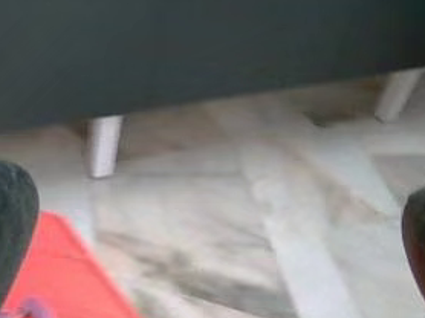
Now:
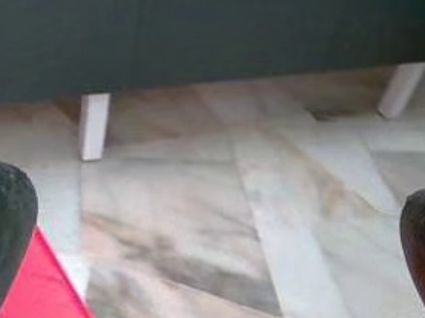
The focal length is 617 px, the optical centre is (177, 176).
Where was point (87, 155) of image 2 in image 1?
[99, 172]
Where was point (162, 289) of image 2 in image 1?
[184, 306]
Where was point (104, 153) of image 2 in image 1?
[115, 170]
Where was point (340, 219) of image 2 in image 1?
[348, 226]
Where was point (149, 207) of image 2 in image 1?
[162, 222]
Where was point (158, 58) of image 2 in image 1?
[172, 79]
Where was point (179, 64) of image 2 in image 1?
[192, 83]
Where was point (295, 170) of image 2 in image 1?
[301, 178]
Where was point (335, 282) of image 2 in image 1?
[349, 289]
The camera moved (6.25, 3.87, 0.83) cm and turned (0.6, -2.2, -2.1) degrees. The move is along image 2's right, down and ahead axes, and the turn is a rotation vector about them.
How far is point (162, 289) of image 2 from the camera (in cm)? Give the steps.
Match in image 1: (184, 306)
Lens distortion: small
Corrected for the turn = (184, 306) rotated by (-0.6, 2.2, 2.1) degrees = (203, 314)
Disparity in x = 203 - 162 = 41 px
Pixels from centre = 203 - 177 = 26 px
Depth = (focal length * move right - pixels from centre * move ahead) / disparity = (617 * 6.25 - 26 * 0.83) / 41 = (3856.25 - 21.58) / 41 = 3834.67 / 41 = 93.5 cm
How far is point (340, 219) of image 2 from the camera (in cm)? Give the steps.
Match in image 1: (348, 226)
Lens distortion: small
Corrected for the turn = (348, 226) rotated by (-0.6, 2.2, 2.1) degrees = (372, 240)
Disparity in x = 372 - 340 = 32 px
Pixels from centre = 372 - 177 = 195 px
Depth = (focal length * move right - pixels from centre * move ahead) / disparity = (617 * 6.25 - 195 * 0.83) / 32 = (3856.25 - 161.85) / 32 = 3694.4 / 32 = 115.5 cm
